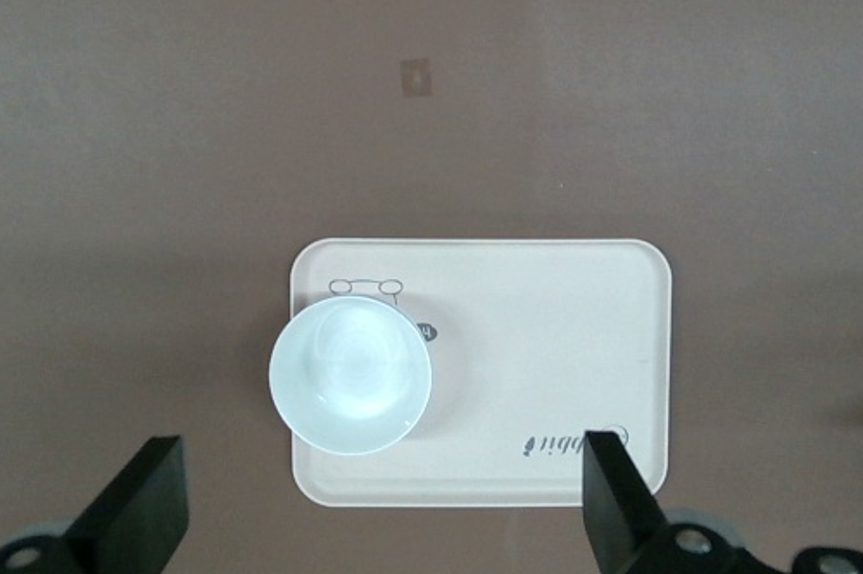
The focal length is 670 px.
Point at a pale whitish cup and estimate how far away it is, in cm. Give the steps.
Position in the image: (349, 374)
Opposite edges: (270, 374), (430, 374)
Size in the image = 430 - 270 = 160 px
Actual size ~ 11.8 cm
Depth = focal length * actual size / size in the image = 670 * 11.8 / 160 = 49.4 cm
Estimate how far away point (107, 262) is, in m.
0.543
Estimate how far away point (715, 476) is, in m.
0.552
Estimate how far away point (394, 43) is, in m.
0.536
